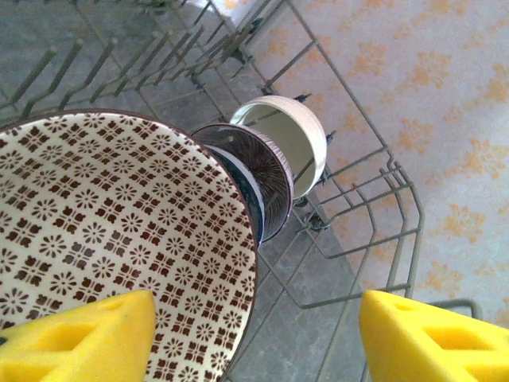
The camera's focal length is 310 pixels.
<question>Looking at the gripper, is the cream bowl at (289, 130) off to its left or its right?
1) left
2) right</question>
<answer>2</answer>
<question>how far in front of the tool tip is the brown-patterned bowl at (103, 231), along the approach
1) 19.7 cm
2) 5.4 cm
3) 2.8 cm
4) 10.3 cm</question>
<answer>2</answer>
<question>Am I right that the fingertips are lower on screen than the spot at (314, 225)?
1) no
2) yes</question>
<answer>2</answer>
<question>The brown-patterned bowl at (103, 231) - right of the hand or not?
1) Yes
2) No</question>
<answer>2</answer>
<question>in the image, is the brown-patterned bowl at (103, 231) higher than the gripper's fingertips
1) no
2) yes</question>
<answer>2</answer>
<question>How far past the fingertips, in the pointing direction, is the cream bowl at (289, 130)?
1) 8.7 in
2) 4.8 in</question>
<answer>1</answer>
